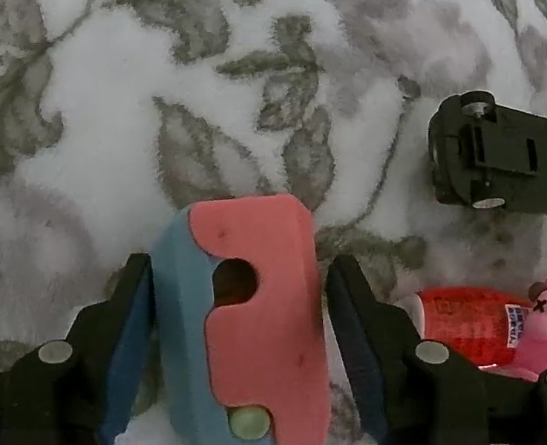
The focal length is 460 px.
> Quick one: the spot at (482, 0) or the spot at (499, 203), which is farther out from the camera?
spot at (482, 0)
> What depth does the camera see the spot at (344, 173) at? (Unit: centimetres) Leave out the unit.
13.8
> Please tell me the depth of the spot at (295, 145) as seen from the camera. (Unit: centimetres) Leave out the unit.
13.6
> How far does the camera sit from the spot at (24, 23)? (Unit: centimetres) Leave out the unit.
12.2
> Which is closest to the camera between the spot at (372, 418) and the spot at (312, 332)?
spot at (372, 418)
